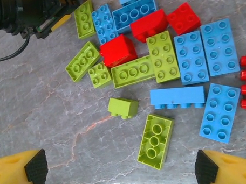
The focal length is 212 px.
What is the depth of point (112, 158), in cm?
31.5
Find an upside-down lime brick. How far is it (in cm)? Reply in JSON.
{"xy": [155, 141], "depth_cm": 27.4}
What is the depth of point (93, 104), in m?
0.339
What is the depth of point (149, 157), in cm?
26.8
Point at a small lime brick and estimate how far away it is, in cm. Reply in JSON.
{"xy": [123, 107], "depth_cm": 28.1}
